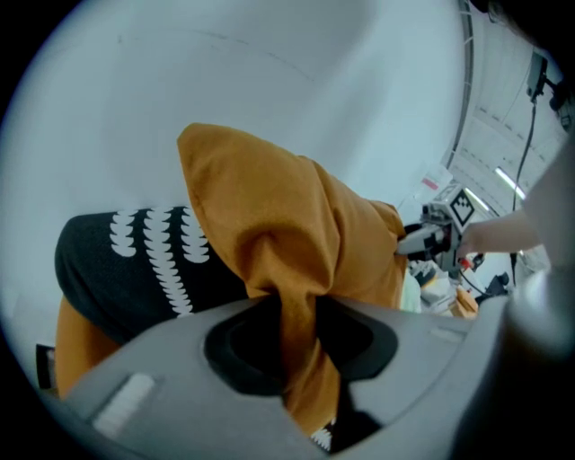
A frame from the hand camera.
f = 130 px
If you measured straight from the spot at 407,186 to the spot at 381,165 with a ruler, what would you get? Use a full sentence.
Answer:
The actual distance between the spot at 407,186 and the spot at 381,165 is close to 0.932 meters.
What's the depth of the spot at 407,186 in this frame? Use a full sentence.
Answer:
The spot at 407,186 appears at a camera distance of 1.159 meters.
I'd like to know how much farther the spot at 381,165 is than the spot at 354,137 from where the camera is. Use a full sentence.
Answer:
Behind the spot at 354,137, at a greater camera distance, sits the spot at 381,165, by 0.218 meters.
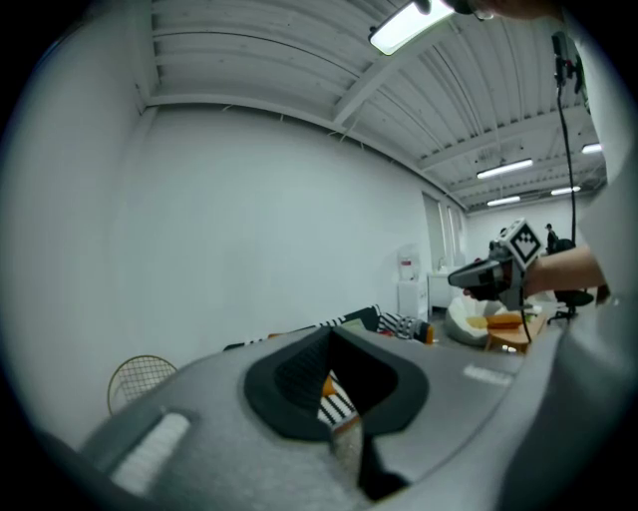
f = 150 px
If you measured straight from the spot at 344,138 to the spot at 413,146 with a ruler, what would you get? Use a full sentence.
Answer:
The actual distance between the spot at 344,138 and the spot at 413,146 is close to 1.423 meters.
What's the depth of the sofa at 339,321 in this frame? Use a full sentence.
Answer:
The sofa at 339,321 appears at a camera distance of 1.696 meters.
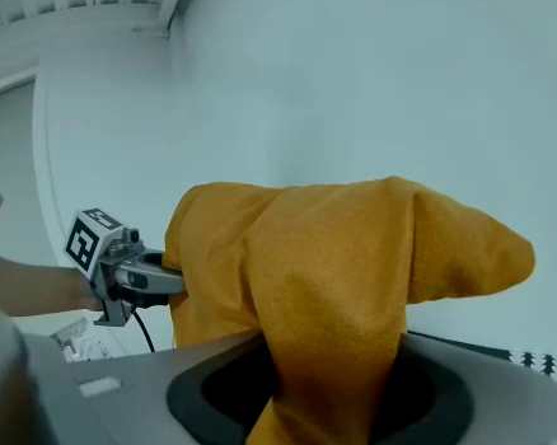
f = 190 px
If you measured straight from the spot at 446,187 to the spot at 290,146 with a ruler, what would you get? Use a full sentence.
Answer:
The actual distance between the spot at 446,187 and the spot at 290,146 is close to 0.607 meters.
What's the depth of the spot at 463,158 in this frame? Use a full sentence.
Answer:
The spot at 463,158 appears at a camera distance of 0.336 meters.
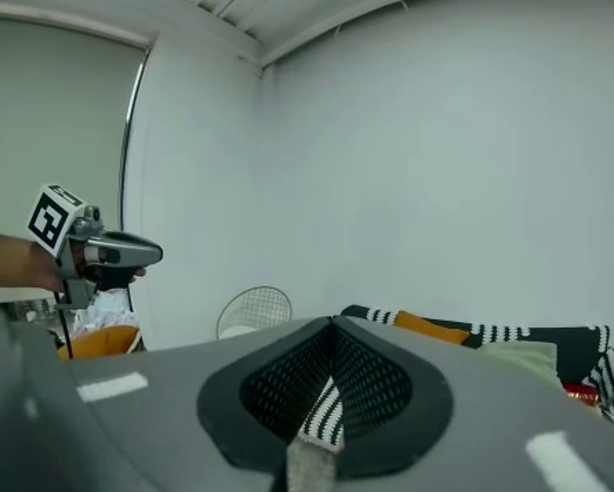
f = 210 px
If you measured straight from the spot at 278,119 to the spot at 243,212 with a ruler, what would you get? Use a full sentence.
Answer:
The actual distance between the spot at 278,119 and the spot at 243,212 is close to 1.000 meters.
What's the depth of the spot at 286,147 in this frame? Use a full sentence.
Answer:
The spot at 286,147 appears at a camera distance of 1.860 meters.
